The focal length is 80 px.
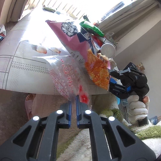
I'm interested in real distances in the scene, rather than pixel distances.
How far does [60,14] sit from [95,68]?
1.905ft

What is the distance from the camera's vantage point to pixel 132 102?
0.526 ft

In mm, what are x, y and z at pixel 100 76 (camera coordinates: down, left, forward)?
(-9, -44, 167)

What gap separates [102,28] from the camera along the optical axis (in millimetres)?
1211

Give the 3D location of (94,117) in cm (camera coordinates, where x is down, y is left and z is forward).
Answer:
(3.8, -1.5, 7.1)

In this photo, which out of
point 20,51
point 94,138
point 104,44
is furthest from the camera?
point 104,44

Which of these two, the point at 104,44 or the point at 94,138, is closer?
the point at 94,138

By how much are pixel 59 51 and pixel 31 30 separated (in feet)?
0.35

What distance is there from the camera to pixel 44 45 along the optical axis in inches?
5.93

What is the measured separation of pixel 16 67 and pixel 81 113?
12.1 centimetres

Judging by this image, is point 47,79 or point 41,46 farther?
point 41,46

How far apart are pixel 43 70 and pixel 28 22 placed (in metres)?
0.20

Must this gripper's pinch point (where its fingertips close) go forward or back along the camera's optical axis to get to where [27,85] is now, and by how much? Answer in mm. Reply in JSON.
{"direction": "back", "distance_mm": 36}

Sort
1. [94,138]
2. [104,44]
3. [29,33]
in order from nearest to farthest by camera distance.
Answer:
1. [94,138]
2. [29,33]
3. [104,44]

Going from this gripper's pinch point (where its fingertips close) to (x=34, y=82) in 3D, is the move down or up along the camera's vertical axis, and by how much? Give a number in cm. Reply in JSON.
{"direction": "up", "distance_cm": 2.9}

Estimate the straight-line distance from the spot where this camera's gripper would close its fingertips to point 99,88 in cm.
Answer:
11.3

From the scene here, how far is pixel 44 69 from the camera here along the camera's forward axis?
0.414 feet

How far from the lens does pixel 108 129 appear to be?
6.1 cm

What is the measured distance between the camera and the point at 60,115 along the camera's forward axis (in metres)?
0.07

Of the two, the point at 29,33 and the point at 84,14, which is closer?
the point at 29,33

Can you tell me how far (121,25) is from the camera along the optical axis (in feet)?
3.46

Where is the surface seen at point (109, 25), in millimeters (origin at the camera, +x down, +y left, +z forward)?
(-1051, -603, 1120)

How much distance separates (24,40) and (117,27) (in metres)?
1.64

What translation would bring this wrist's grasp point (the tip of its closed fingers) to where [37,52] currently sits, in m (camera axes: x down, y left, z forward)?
(-0.090, 0.075, 0.000)

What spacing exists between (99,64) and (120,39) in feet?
5.42

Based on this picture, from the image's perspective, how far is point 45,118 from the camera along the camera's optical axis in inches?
2.76

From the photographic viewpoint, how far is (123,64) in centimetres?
165.4
